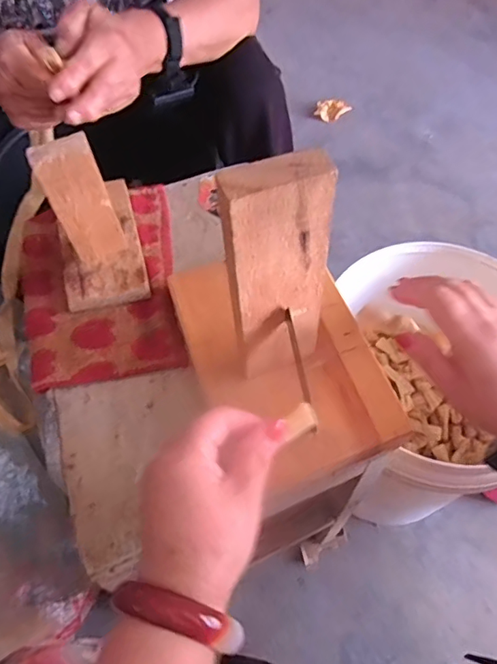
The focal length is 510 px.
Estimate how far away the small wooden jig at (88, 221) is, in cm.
43.6
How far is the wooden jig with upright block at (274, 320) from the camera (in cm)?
33.3
